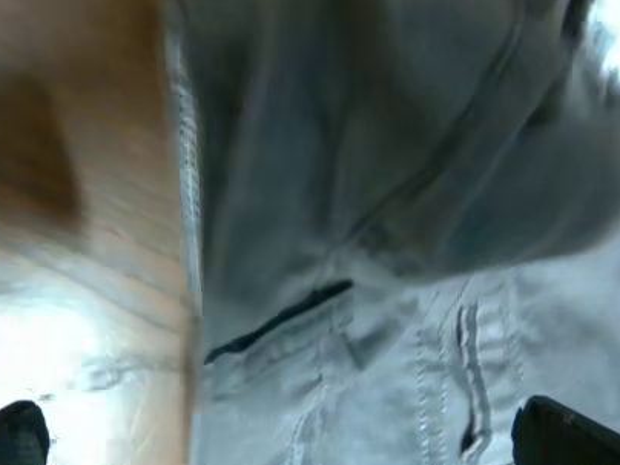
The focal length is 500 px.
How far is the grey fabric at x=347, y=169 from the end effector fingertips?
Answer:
About 8.1 cm straight-line.
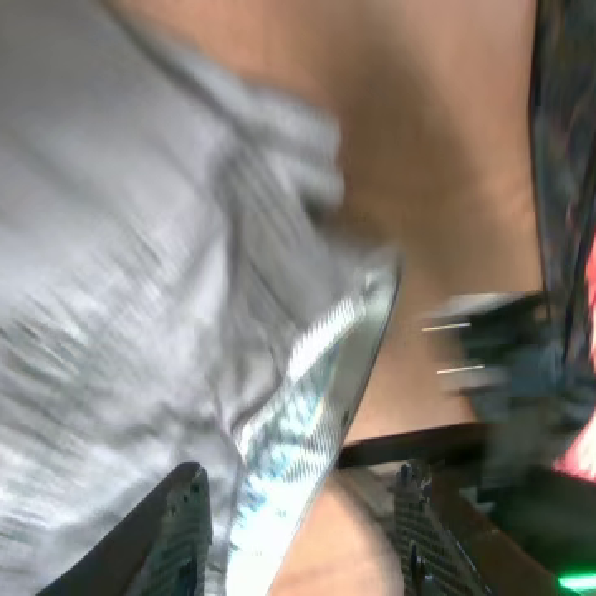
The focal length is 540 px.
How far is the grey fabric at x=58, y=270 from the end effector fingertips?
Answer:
About 20.1 cm straight-line.
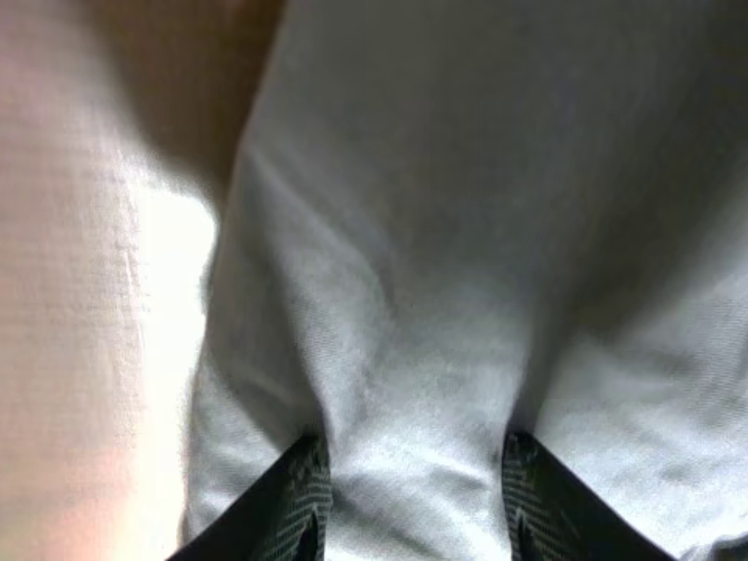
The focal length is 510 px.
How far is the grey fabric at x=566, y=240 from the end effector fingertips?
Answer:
About 5.2 cm straight-line.
